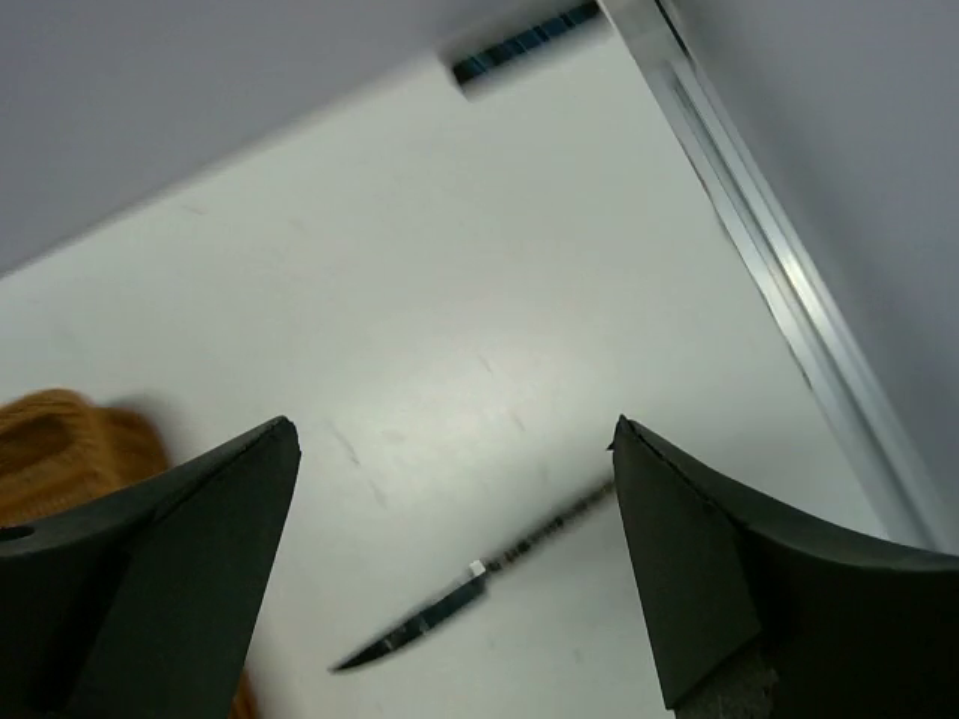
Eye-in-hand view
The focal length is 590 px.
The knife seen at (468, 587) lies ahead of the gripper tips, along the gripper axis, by 4.2 cm.
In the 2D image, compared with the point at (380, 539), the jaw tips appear higher.
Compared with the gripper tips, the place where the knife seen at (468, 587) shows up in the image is lower.
